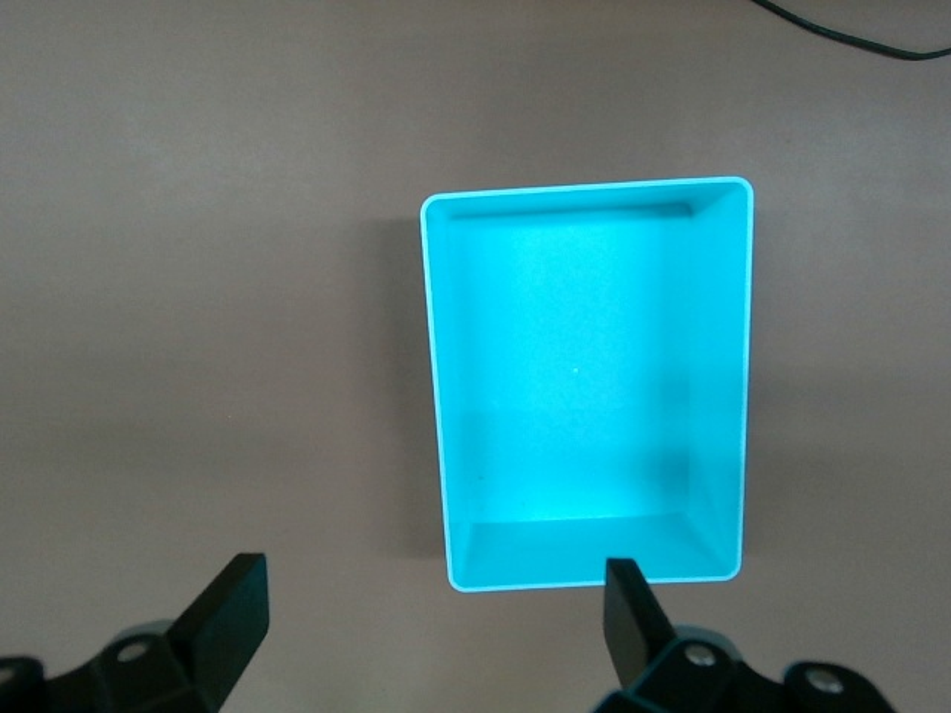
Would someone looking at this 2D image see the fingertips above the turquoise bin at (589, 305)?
No.
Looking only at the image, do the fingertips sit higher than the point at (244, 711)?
Yes.
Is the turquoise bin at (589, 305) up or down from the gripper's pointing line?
Up.
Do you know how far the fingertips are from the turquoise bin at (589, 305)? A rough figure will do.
400 millimetres.
